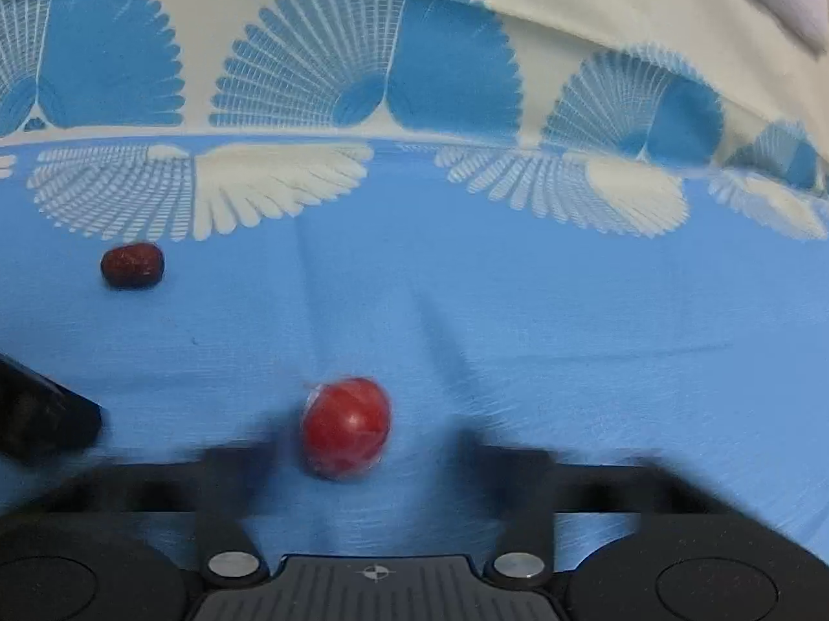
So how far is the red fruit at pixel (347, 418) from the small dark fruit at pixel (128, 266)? It comes to 0.134 meters.
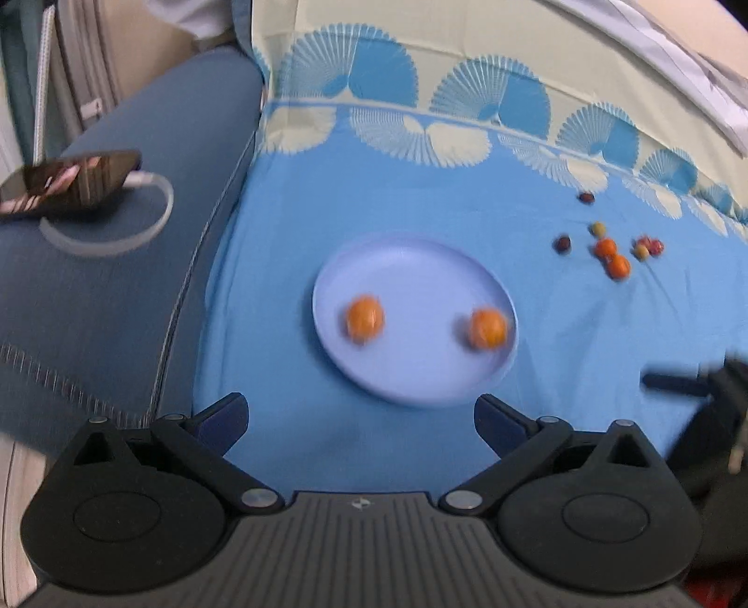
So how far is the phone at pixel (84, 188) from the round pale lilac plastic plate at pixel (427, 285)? It comes to 0.332 meters.
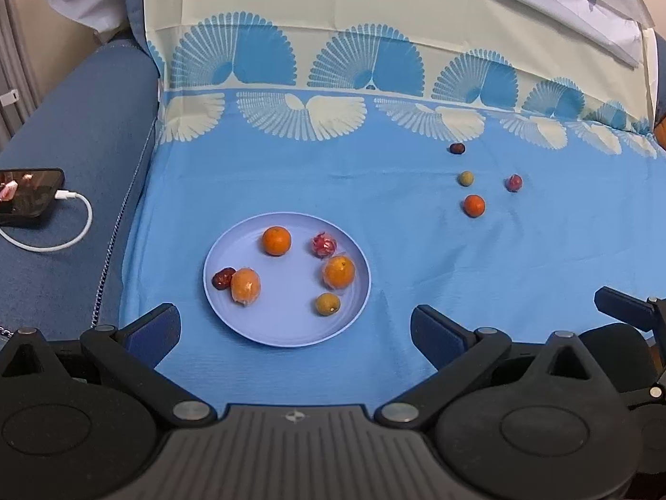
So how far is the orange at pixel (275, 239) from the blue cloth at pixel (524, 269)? It comes to 0.372 meters.
